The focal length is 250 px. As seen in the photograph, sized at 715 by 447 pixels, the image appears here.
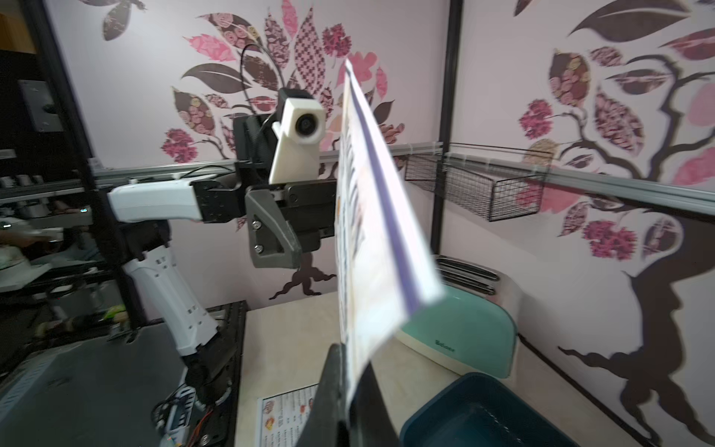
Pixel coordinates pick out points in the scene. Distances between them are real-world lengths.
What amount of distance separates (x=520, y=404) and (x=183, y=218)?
655 mm

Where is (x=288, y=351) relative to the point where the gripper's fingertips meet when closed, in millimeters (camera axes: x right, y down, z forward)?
(-159, 286, 568)

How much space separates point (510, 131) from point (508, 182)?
0.426 feet

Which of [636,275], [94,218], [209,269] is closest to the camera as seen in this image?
[94,218]

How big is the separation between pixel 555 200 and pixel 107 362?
1.176 meters

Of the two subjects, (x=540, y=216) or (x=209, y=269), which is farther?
(x=209, y=269)

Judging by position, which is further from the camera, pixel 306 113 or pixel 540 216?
pixel 540 216

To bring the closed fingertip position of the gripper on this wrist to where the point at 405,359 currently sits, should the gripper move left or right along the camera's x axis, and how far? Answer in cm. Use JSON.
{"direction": "right", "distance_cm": 14.2}

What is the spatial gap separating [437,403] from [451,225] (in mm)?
630

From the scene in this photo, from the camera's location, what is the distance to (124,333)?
0.728m

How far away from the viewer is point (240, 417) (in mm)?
515

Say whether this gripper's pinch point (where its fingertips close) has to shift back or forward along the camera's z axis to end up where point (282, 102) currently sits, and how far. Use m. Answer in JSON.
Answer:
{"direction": "forward", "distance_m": 0.130}

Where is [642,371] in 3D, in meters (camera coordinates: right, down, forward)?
(0.559, 0.277, 0.475)

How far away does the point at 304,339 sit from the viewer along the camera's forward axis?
0.697 metres

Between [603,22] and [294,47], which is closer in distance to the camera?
[603,22]

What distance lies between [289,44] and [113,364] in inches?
35.55

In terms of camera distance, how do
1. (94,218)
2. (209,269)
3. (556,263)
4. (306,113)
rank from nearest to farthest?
1. (306,113)
2. (94,218)
3. (556,263)
4. (209,269)

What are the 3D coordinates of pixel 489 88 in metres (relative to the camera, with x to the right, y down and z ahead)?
(0.412, -0.345, 0.729)

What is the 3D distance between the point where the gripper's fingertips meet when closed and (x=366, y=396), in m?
0.024

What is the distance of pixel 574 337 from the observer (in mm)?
583

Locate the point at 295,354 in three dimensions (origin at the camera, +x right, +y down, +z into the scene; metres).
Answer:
(-0.140, 0.339, 0.653)

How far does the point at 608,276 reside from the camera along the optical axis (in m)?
0.513

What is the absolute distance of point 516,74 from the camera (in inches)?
25.41

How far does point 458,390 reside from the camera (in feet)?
1.583

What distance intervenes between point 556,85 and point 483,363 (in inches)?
23.40

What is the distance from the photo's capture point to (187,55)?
0.629m

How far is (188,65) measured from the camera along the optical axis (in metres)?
0.635
